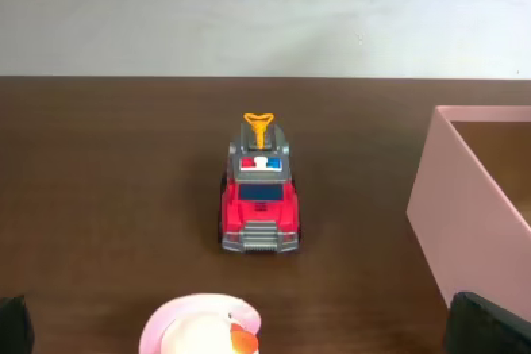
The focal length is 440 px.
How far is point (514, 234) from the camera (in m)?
0.220
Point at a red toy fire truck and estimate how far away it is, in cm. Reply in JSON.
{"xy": [260, 215], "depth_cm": 32.4}
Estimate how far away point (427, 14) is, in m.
0.574
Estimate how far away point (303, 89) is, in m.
0.590
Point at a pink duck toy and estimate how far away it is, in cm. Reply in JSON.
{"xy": [200, 342], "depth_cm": 22.9}
